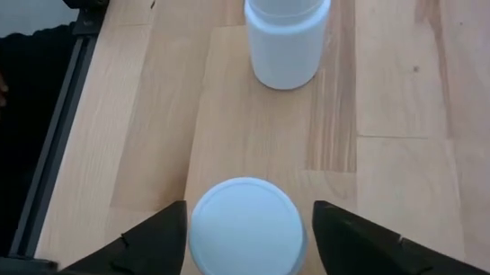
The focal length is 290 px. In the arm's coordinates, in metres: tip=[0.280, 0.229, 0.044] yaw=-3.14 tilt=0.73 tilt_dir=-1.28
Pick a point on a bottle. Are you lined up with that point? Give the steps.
Bottle: pixel (286, 21)
Where the gripper would land if it went straight down: (248, 211)
Offset right in the image ≈ 0.019 m
Offset up in the image ≈ 0.081 m
Image right, in the arm's axes = (cos(yaw), sin(yaw)) = (cos(-3.14), sin(-3.14)) = (-1.000, -0.002)
Image up, in the arm's axes = (-sin(yaw), cos(yaw)) = (0.002, -1.000)
Move = offset right × image right + offset up × image up = 0.019 × (-1.000, -0.002) + 0.081 × (0.002, -1.000) = (-0.019, -0.081) m
New position = tip + move = (0.280, 0.229) + (-0.019, -0.081) = (0.261, 0.148) m
Length of the move = √((-0.019)² + (-0.081)²) = 0.083 m
Lined up (within 0.02 m)? 0.083 ≥ 0.02, so no
